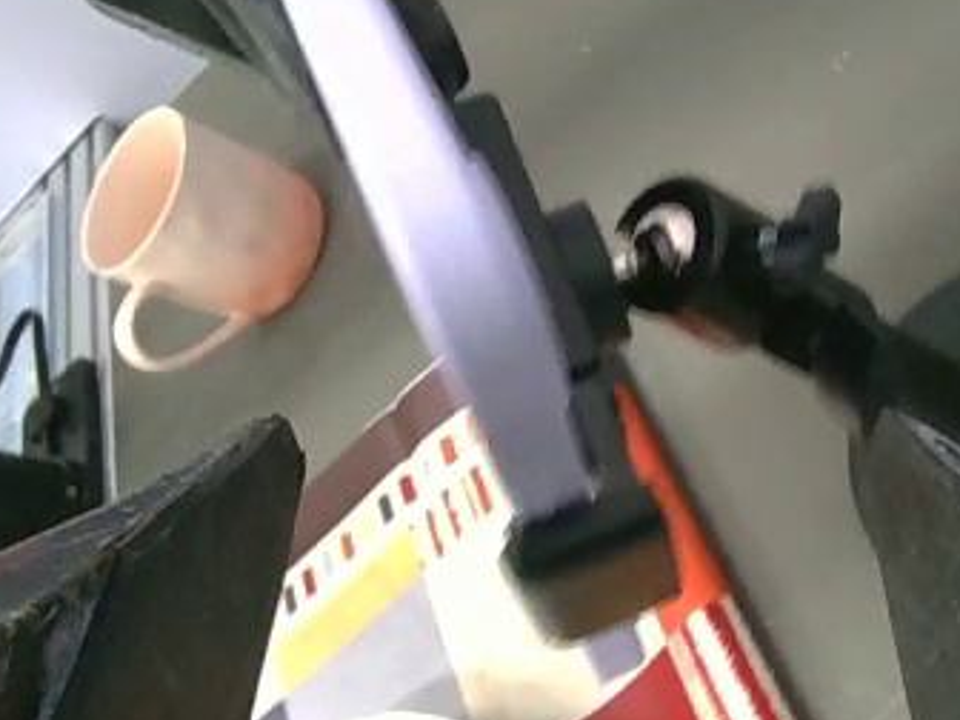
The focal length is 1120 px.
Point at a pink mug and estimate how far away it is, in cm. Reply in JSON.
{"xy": [204, 224], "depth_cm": 52.8}
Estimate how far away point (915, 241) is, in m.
0.367
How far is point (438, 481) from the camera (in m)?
0.469
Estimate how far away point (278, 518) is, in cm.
13.9
